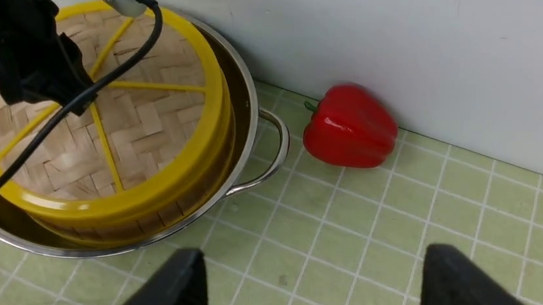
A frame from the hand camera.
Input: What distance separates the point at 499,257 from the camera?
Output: approx. 562mm
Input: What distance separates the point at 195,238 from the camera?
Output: approx. 568mm
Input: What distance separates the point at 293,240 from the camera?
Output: approx. 569mm
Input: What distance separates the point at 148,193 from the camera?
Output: approx. 495mm
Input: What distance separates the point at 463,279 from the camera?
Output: approx. 98mm
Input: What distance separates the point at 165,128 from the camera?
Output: approx. 514mm
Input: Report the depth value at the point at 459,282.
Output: approx. 97mm
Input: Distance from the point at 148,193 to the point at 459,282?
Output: approx. 419mm
